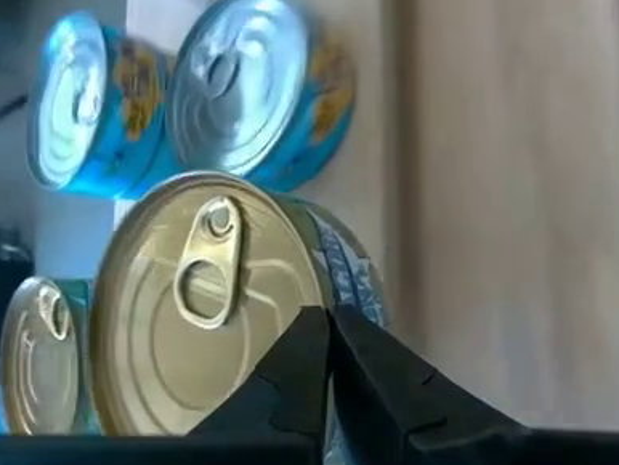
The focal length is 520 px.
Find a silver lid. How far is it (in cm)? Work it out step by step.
Location: (72, 71)
Edges: (53, 187), (84, 13)
Size in the image = √((84 - 53)² + (187 - 13)²) = 177 px
Physical size ≈ 8.3 cm
Distance from the camera = focal length × physical size / size in the image = 520 × 8.3 / 177 = 24.4 cm
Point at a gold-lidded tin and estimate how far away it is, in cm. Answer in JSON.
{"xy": [44, 376], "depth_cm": 23.3}
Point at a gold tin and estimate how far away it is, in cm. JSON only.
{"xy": [218, 262], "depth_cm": 14.6}
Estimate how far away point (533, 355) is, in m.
0.196
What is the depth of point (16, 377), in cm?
24.9
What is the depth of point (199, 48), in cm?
22.8
